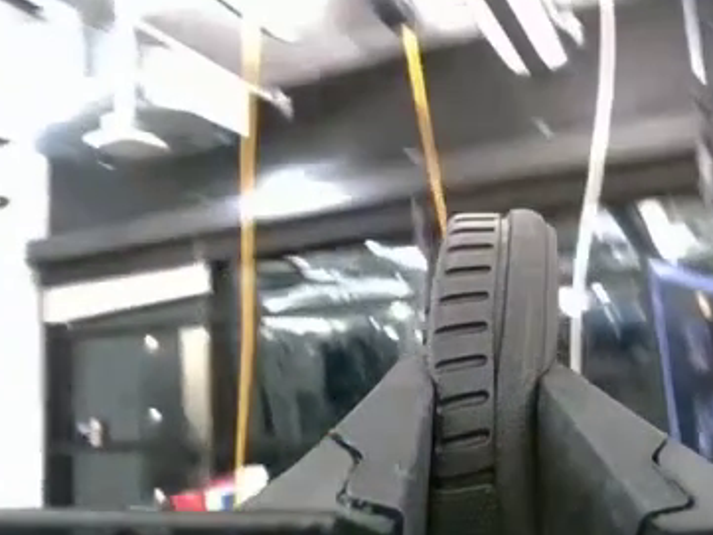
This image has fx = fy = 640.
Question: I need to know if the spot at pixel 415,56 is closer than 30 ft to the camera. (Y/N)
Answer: Y

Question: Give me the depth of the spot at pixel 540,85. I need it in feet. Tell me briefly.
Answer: Looks like 10.5 ft.

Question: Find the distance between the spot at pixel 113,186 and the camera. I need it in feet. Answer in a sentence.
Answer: It's 14.5 ft away.

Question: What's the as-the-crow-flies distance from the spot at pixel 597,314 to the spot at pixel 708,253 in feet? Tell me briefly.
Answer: 2.0 ft or so.

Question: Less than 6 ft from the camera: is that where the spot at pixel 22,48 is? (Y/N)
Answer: N

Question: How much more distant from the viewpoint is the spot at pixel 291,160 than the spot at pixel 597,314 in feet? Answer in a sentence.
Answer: That's about 2.0 ft.

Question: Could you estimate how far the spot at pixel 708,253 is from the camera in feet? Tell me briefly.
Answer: Somewhere near 9.9 ft.

